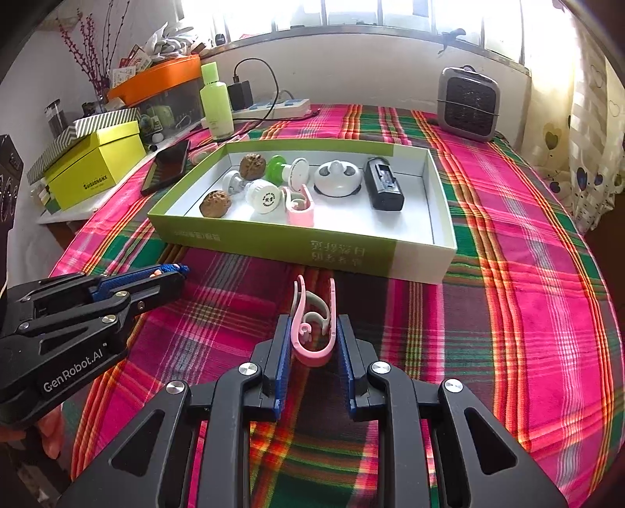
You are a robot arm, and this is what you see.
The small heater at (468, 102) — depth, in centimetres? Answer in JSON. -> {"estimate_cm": 27.7}
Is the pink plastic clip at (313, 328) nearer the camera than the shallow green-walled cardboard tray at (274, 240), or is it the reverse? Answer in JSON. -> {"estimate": "pink plastic clip"}
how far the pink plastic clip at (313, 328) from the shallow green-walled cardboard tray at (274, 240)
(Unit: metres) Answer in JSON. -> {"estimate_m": 0.065}
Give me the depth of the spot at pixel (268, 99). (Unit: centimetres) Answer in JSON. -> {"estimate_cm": 55.8}
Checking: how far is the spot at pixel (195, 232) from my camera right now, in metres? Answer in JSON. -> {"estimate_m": 0.172}
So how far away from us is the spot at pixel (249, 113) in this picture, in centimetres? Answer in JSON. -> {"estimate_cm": 42.3}
